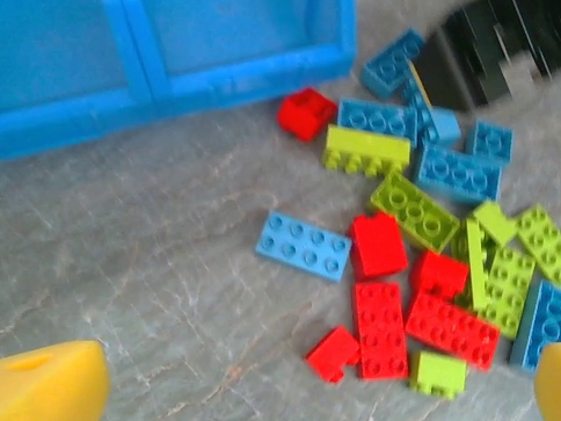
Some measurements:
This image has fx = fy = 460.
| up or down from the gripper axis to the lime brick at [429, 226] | down |
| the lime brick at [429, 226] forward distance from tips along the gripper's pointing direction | 9.2 inches |
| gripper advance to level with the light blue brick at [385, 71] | 12.9 inches |
